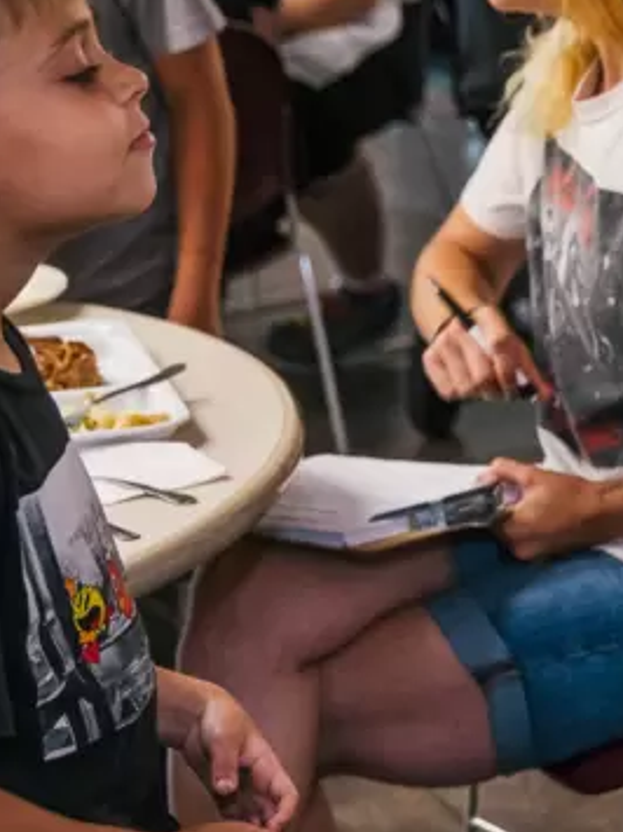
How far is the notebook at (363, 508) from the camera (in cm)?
222.9
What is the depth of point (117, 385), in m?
2.33
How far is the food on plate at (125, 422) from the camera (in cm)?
217.6
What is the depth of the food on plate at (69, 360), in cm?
229.9
